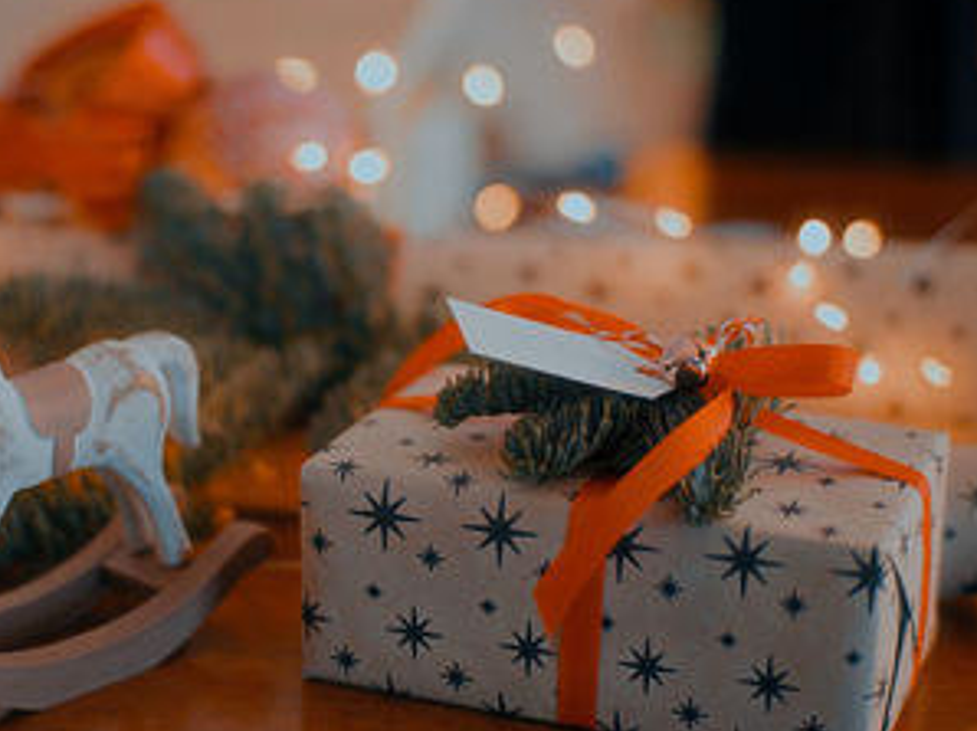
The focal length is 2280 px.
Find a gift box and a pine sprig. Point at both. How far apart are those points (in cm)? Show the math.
Gift box: at (670, 594), depth ≈ 72.8 cm
Pine sprig: at (598, 431), depth ≈ 74.0 cm
Difference across the image ≈ 5.6 cm
Depth difference = 74.0 − 72.8 = 1.2 cm
Straight-line distance = √(difference across the image² + depth difference²) = √(5.6² + 1.2²) = 5.7 cm
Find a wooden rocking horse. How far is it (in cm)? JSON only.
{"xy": [18, 457], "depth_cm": 74.4}
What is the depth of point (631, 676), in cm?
74.1
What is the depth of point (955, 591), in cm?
83.6
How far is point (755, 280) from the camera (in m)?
1.015
